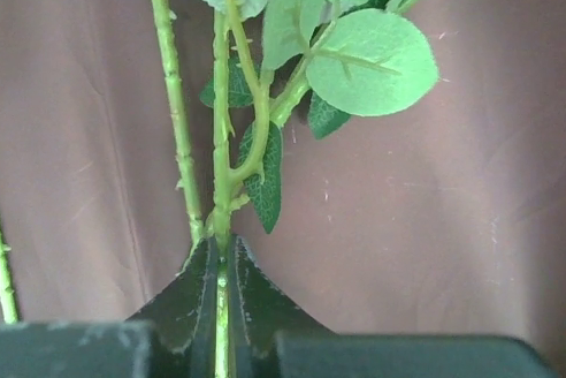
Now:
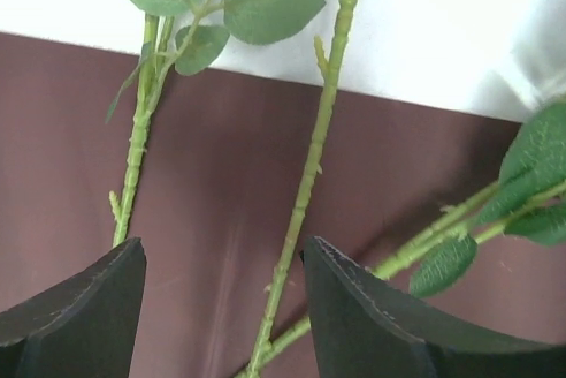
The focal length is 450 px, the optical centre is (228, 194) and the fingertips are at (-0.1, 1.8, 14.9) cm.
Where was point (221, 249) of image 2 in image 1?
[107, 169]
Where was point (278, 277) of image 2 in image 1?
[183, 164]
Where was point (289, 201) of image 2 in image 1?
[156, 70]
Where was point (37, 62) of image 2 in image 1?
out of view
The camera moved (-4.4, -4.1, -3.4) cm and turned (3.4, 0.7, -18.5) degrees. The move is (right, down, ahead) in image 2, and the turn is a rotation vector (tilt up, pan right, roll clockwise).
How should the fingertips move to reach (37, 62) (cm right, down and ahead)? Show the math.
Match in image 1: out of view, so can't triangulate
Estimated depth ~ 19.6 cm
Right of the camera = (x - centre x) * depth / focal length = (37 - 228) * 19.6 / 450 = -8.3 cm
Down from the camera = (y - centre y) * depth / focal length = (62 - 194) * 19.6 / 450 = -5.7 cm
Offset = (right, down, depth) - fingertips = (-8.3, -5.7, 19.6) - (-0.1, 1.8, 14.9) = (-8.2, -7.5, 4.7) cm
Between the fingers? no
